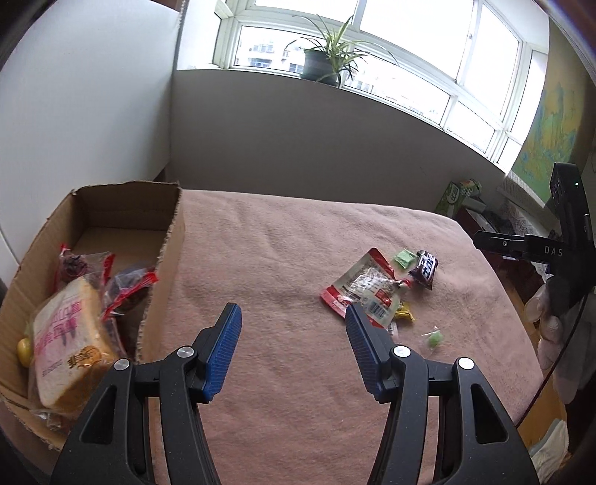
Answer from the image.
depth at the brown chocolate bar near (424,266) (millimeters): 268
depth separation the small green candy near (433,337) to the potted plant near (320,63) (millimeters): 335
foreground pick, the cardboard box near (164,261) vs pixel (382,315): cardboard box near (164,261)
line length the small green candy near (433,337) to pixel (162,109) (millimeters): 773
